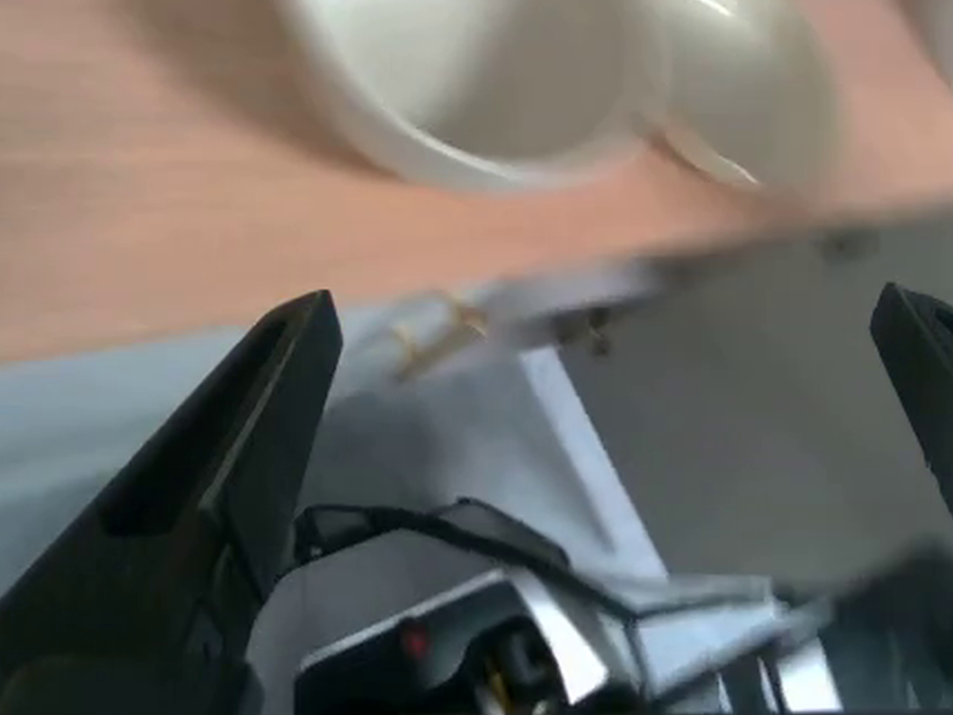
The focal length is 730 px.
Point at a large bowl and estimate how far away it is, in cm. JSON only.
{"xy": [477, 36], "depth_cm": 32.4}
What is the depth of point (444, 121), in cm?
30.2
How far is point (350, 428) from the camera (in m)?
1.002
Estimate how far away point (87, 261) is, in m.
0.219
